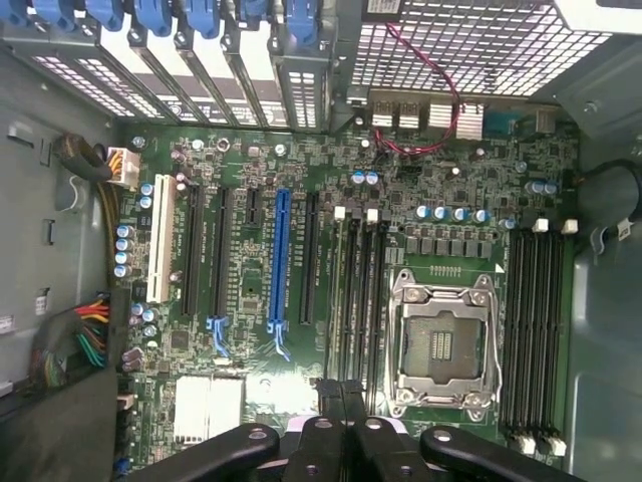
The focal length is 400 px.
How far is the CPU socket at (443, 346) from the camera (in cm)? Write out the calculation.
True size: about 8.3 cm
Opposite edges: (440, 407), (448, 286)
Size in pixels = sqrt((448 - 440)^2 + (407 - 286)^2) = 121 px
Depth = focal length * true size / size in pixels = 400 * 8.3 / 121 = 27.4 cm
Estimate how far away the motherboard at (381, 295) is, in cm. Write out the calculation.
True size: about 30.5 cm
Opposite edges: (133, 297), (569, 294)
Size in pixels = sqrt((569 - 133)^2 + (297 - 294)^2) = 436 px
Depth = focal length * true size / size in pixels = 400 * 30.5 / 436 = 28.0 cm
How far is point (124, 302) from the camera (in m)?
0.265
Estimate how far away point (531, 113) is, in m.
0.259
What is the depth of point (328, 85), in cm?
20.6
